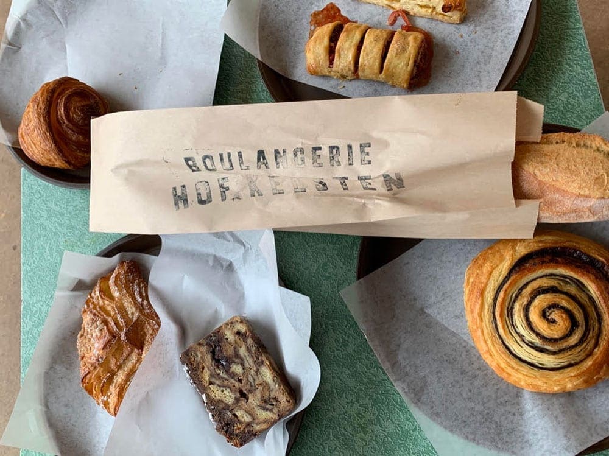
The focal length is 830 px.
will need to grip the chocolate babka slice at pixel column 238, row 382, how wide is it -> 6.8cm
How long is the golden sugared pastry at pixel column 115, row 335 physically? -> 13.0cm
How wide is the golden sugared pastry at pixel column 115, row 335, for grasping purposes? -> 6.3cm
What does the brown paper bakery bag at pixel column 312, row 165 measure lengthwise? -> 33.9cm
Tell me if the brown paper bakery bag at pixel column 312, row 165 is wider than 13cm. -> no
